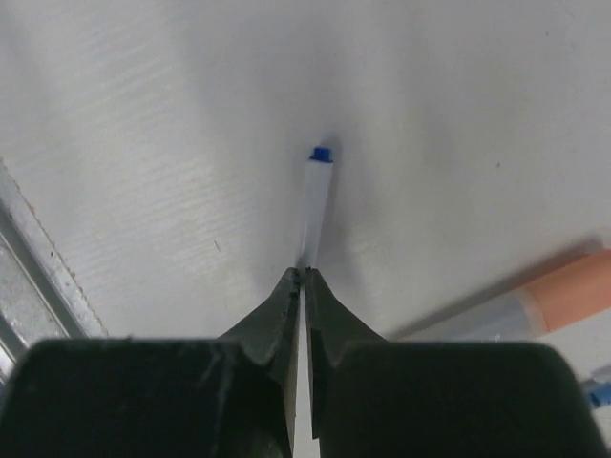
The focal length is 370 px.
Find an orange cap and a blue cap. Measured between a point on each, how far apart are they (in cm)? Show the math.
Orange cap: pixel (571, 293), depth: about 14.9 cm
Blue cap: pixel (321, 155), depth: about 14.4 cm
Gap in the image plane: about 11.6 cm
Depth gap = 14.9 - 14.4 = 0.5 cm
Distance = sqrt(gap in the image plane^2 + depth gap^2) = sqrt(11.6^2 + 0.5^2) = 11.6 cm
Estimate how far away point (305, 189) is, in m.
0.149
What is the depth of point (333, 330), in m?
0.084
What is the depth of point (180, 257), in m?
0.156
